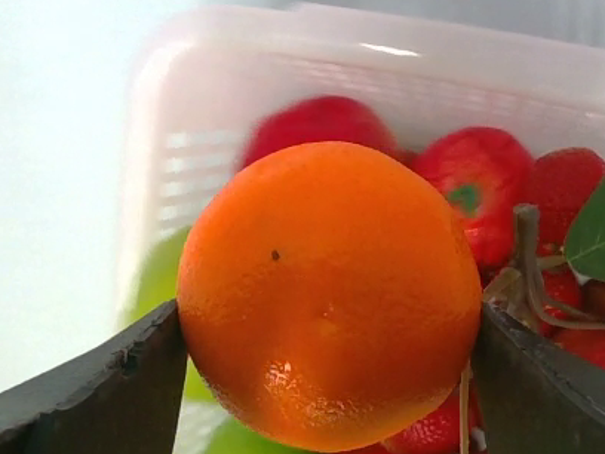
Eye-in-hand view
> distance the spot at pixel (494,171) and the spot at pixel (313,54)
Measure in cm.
8.6
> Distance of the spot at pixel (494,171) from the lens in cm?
22.9
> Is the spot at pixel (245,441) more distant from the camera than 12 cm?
yes
